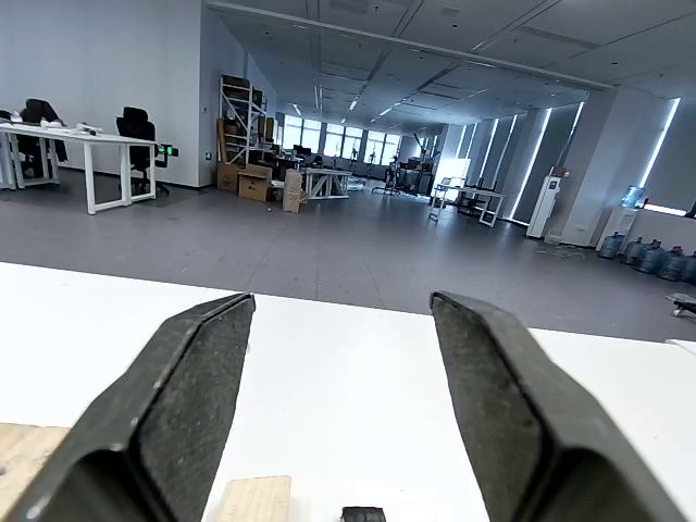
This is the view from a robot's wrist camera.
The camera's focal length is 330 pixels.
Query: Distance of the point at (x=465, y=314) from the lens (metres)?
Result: About 0.077 m.
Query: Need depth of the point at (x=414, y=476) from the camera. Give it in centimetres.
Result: About 23.0 cm.
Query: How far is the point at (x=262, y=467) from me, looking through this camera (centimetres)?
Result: About 21.7 cm.
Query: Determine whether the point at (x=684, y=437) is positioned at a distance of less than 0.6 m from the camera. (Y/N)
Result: Y.
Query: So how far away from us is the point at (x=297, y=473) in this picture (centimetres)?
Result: About 21.7 cm.
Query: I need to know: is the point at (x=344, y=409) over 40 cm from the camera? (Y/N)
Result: N.
